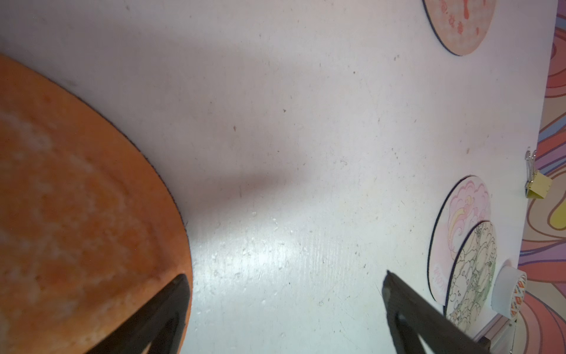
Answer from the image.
From the fingertips, the distance to the orange coaster at (76, 199) comes to 4 inches.
